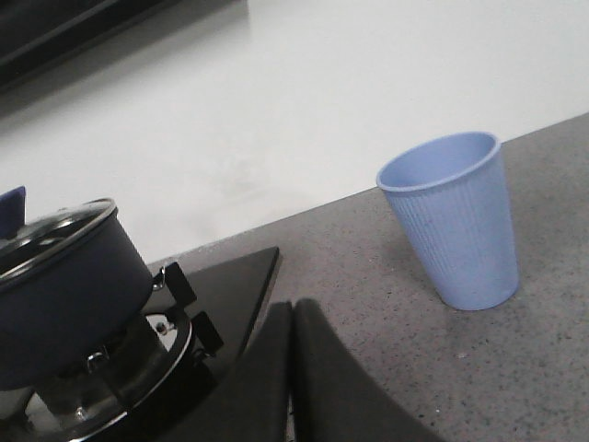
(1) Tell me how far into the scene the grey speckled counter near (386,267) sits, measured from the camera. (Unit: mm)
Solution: ~419 mm
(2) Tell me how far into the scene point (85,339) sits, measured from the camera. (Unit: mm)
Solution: ~345 mm
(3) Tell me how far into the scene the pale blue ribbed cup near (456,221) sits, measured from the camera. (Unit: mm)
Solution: ~281 mm
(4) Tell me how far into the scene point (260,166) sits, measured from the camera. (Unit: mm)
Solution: ~612 mm
